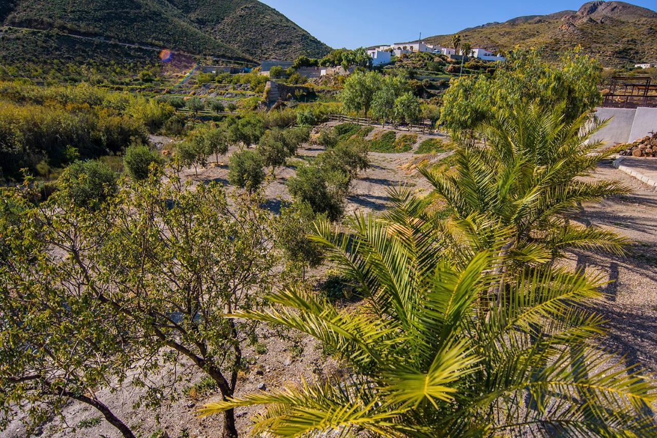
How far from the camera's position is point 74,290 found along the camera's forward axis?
4996mm

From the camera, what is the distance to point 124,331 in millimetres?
4672

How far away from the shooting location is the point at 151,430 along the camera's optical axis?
20.8 feet

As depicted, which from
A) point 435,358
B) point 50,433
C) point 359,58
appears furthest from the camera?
point 359,58

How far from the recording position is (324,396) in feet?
10.2

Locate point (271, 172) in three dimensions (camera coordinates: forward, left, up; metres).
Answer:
(7.29, 1.16, 0.94)

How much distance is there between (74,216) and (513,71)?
1519 cm

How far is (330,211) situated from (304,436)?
11.1 m

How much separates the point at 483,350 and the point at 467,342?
0.49m

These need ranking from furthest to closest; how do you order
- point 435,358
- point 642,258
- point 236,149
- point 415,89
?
point 415,89, point 236,149, point 642,258, point 435,358

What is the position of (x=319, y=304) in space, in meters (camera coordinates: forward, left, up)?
(3.34, 0.09, -0.80)

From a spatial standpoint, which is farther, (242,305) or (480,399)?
(242,305)

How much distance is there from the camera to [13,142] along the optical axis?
21266mm

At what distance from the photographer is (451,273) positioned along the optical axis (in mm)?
2557

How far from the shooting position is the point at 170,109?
43375 millimetres

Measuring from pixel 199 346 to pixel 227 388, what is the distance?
98 cm

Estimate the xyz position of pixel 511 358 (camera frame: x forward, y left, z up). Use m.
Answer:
(2.91, -1.48, -1.13)

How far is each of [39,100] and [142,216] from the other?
3498 centimetres

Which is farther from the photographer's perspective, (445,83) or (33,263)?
(445,83)

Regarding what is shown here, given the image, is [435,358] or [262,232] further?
[262,232]

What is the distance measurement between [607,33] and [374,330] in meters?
95.2

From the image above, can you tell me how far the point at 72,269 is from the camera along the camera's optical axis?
4.97 m

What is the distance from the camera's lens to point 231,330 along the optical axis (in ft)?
17.5
